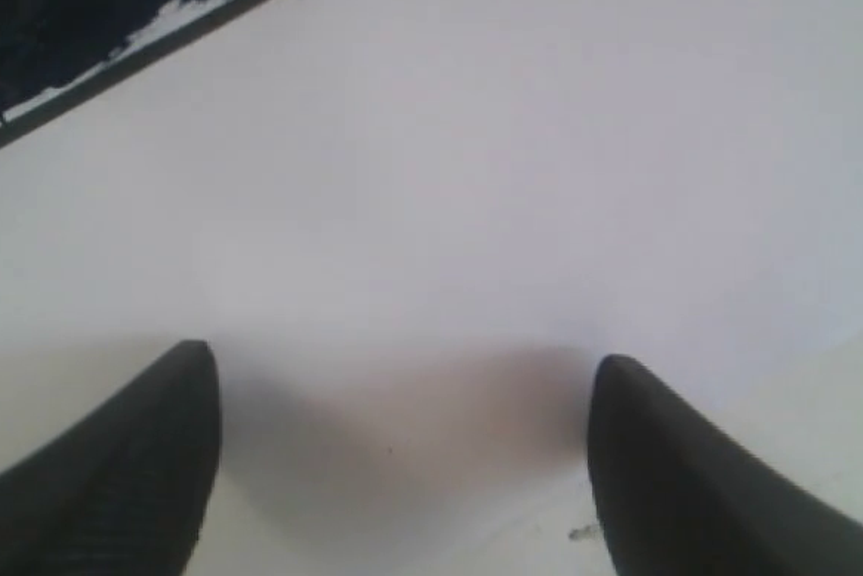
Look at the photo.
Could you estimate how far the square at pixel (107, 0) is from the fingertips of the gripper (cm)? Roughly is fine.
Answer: The distance separating the square at pixel (107, 0) from the fingertips is 9 centimetres.
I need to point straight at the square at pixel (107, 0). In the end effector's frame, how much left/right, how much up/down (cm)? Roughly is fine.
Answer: The sideways and vertical offset from the gripper's axis to the square at pixel (107, 0) is 5 centimetres left and 7 centimetres up.
